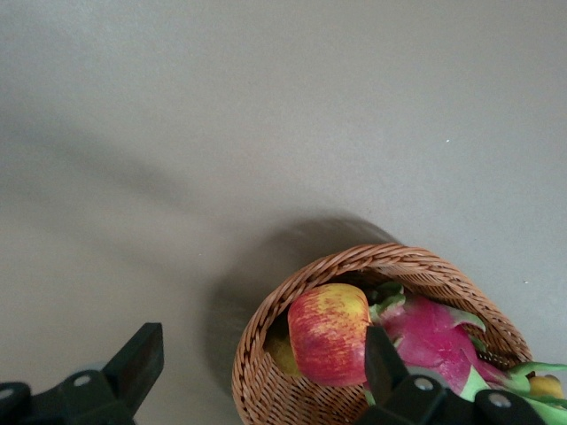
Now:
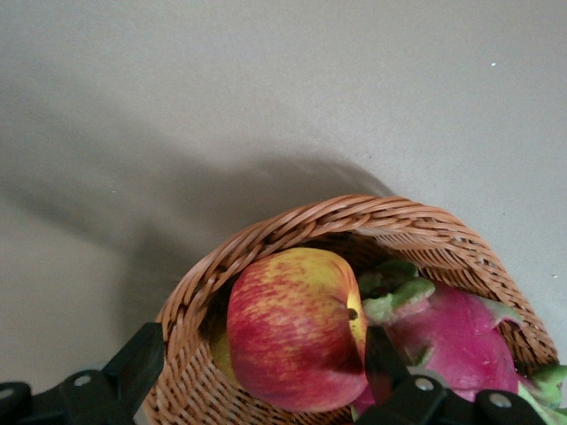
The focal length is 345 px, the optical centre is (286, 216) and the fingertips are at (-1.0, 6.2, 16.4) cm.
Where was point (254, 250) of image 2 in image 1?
[301, 287]
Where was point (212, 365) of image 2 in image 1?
[272, 370]
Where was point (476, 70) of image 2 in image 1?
[436, 145]
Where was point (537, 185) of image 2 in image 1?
[496, 217]
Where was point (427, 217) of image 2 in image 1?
[411, 254]
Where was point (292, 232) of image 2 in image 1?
[324, 273]
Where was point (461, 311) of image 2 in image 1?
[427, 316]
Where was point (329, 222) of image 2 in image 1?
[347, 264]
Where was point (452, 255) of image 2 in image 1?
[433, 277]
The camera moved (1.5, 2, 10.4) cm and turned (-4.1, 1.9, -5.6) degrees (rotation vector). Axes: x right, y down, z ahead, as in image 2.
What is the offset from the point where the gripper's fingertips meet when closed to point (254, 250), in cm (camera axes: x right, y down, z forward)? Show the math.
Match in image 1: (301, 287)
Lens distortion: small
With the camera's turn undone = (301, 287) rotated by (4.1, -1.9, 5.6) degrees = (284, 262)
Parallax in x = 284 - 254 = 30 px
Pixels from centre = 284 - 286 = -2 px
Depth = (focal length * move right - pixels from centre * move ahead) / parallax = (345 * 1.5 - (-2) * 10.4) / 30 = (517.5 - (-20.8)) / 30 = 538.3 / 30 = 17.9 cm
Right of the camera = (x - centre x) * depth / focal length = (254 - 286) * 17.9 / 345 = -1.7 cm
Down from the camera = (y - centre y) * depth / focal length = (250 - 216) * 17.9 / 345 = 1.8 cm
From the fingertips = (right, down, depth) - fingertips = (-1.7, 1.8, 17.9) - (-1.0, 6.2, 16.4) = (-0.7, -4.4, 1.5) cm
Between the fingers? no
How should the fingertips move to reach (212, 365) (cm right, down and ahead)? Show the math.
Match in image 1: (272, 370)
Lens distortion: small
With the camera's turn undone = (272, 370) rotated by (4.1, -1.9, 5.6) degrees = (248, 339)
Parallax in x = 248 - 212 = 36 px
Pixels from centre = 248 - 286 = -38 px
Depth = (focal length * move right - pixels from centre * move ahead) / parallax = (345 * 1.5 - (-38) * 10.4) / 36 = (517.5 - (-395.2)) / 36 = 912.7 / 36 = 25.4 cm
Right of the camera = (x - centre x) * depth / focal length = (212 - 286) * 25.4 / 345 = -5.4 cm
Down from the camera = (y - centre y) * depth / focal length = (365 - 216) * 25.4 / 345 = 11.0 cm
From the fingertips = (right, down, depth) - fingertips = (-5.4, 11.0, 25.4) - (-1.0, 6.2, 16.4) = (-4.4, 4.8, 9.0) cm
Between the fingers? no
